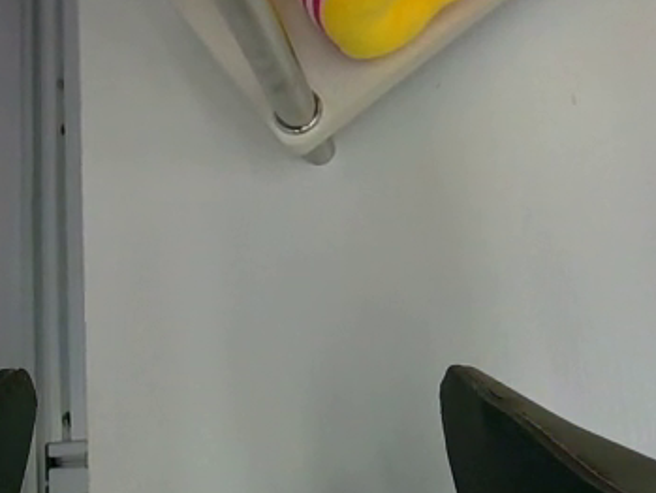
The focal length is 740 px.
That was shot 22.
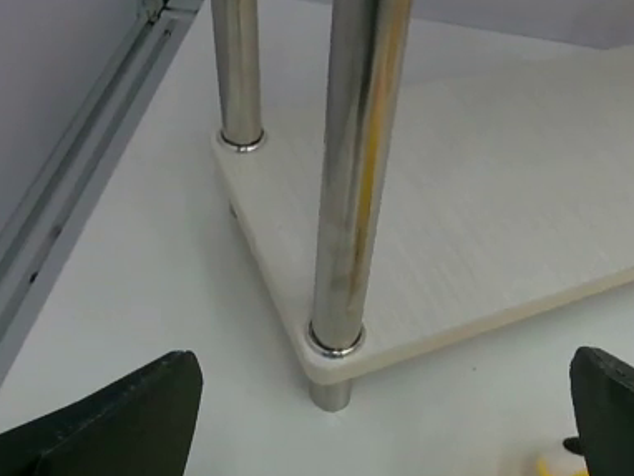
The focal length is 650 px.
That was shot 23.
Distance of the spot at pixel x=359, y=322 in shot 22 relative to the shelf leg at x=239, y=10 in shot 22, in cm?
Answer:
22.6 cm
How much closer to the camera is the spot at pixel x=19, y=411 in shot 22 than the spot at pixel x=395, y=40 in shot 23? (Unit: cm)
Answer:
6.1 cm
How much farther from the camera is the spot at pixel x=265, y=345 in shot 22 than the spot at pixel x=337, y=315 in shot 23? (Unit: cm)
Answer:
19.3 cm
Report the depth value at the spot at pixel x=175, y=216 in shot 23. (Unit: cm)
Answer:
46.5 cm
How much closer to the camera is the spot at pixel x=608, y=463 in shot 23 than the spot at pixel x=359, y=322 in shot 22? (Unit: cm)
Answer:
37.3 cm
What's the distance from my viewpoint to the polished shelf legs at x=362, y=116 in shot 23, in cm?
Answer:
21.5 cm
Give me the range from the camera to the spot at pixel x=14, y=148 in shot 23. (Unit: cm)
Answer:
50.0 cm
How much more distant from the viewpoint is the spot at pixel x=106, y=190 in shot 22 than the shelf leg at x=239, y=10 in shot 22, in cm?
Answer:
21.1 cm
